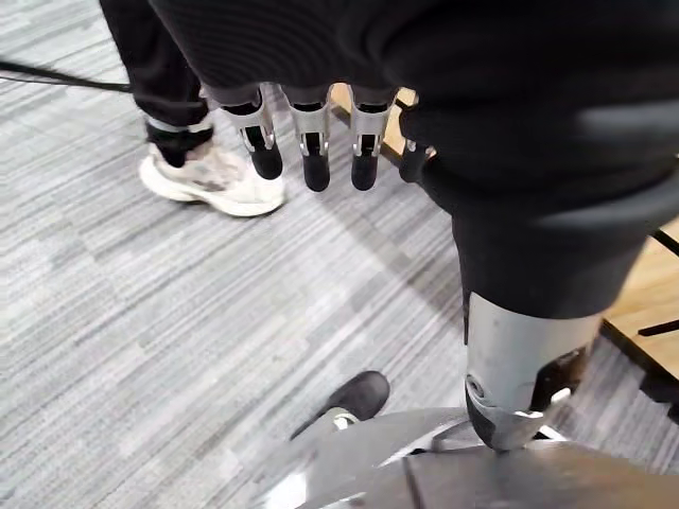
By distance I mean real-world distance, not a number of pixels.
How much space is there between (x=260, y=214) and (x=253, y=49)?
66.1cm

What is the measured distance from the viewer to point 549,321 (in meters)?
0.069

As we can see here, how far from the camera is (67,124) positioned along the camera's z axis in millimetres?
764

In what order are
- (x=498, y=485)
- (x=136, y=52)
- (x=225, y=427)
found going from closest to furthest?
(x=498, y=485) → (x=136, y=52) → (x=225, y=427)

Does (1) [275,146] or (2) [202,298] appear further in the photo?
(2) [202,298]

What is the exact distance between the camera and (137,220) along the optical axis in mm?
672

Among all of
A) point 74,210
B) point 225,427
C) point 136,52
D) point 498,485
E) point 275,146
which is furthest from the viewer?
point 74,210

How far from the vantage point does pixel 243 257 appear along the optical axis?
658 millimetres

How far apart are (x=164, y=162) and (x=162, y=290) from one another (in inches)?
10.01

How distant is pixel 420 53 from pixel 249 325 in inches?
23.65

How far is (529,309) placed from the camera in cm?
6.9

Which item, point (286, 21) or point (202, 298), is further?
point (202, 298)

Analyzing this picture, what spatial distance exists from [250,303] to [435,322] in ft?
1.191

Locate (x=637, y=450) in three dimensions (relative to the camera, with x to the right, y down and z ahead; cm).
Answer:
(51.8, 33.5, 56.8)

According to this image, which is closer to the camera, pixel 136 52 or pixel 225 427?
pixel 136 52

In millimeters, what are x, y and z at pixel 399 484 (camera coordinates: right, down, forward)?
(23, 101, 147)

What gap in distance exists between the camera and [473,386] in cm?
9.4

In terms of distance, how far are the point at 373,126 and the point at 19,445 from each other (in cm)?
71.3

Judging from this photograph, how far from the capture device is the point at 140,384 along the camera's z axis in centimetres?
54.1

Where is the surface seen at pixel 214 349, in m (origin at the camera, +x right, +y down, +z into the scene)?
(-0.240, 0.154, 0.576)

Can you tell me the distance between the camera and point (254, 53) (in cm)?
7.2

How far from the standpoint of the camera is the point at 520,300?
2.72 inches

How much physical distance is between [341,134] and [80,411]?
775mm
